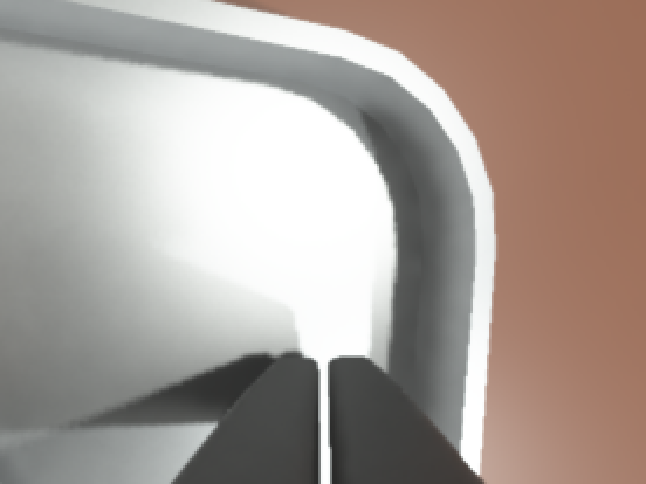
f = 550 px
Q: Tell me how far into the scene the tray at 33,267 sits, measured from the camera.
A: 8.3 cm
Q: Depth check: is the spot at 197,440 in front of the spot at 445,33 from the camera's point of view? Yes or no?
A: yes
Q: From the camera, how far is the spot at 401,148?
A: 10.7 cm
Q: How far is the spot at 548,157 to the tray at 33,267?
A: 10.8 cm
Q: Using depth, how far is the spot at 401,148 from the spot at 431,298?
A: 3.0 cm
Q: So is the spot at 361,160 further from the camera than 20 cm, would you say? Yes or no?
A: no
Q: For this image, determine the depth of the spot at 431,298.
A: 10.7 cm
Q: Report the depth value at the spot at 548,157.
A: 12.7 cm
